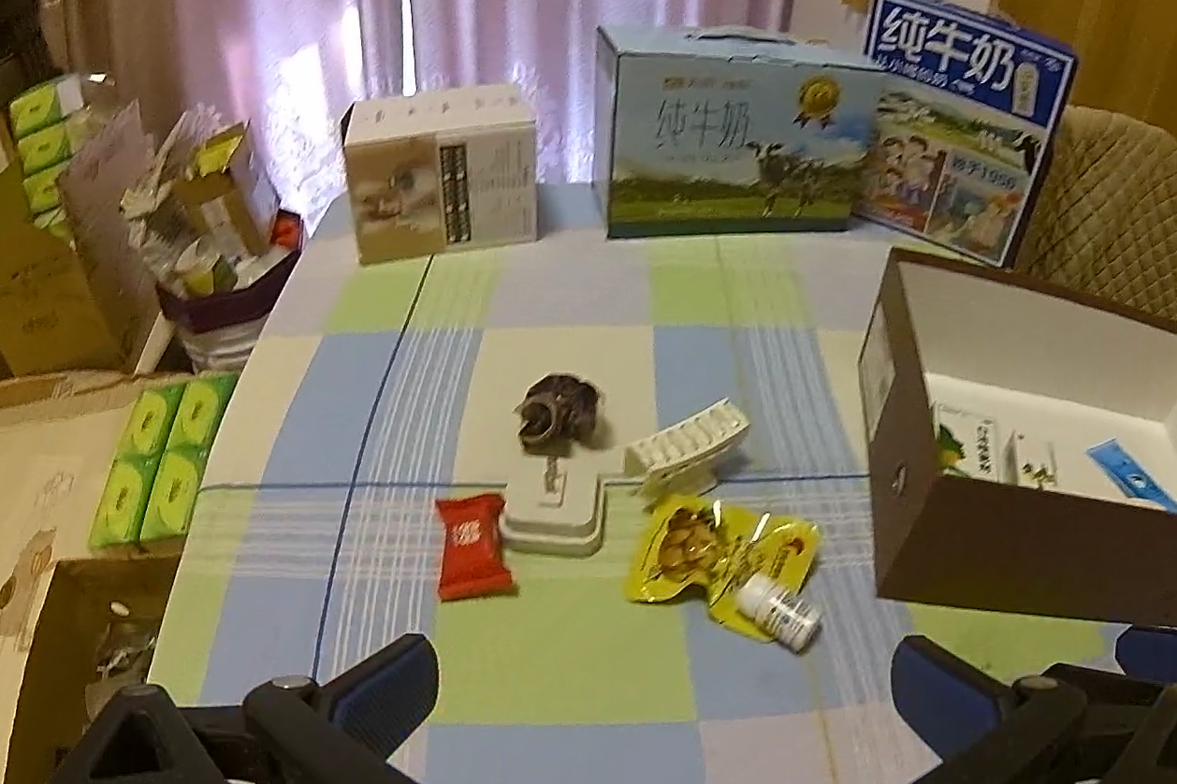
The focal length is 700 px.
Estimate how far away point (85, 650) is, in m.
0.546
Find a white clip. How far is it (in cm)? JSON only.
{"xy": [688, 448], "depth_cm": 45.7}
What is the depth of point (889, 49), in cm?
62.5
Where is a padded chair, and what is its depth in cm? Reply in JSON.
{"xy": [1126, 205], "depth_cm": 78.0}
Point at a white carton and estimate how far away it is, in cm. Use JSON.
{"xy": [447, 172], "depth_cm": 59.0}
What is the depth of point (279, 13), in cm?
113.8
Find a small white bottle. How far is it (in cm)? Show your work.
Location: (781, 612)
Edges: (743, 584), (813, 640)
Apparent size = √((813 − 743)² + (640 − 584)²) = 90 px
Real size ≈ 5.3 cm
Distance from the camera = focal length × real size / apparent size = 700 × 5.3 / 90 = 41.2 cm
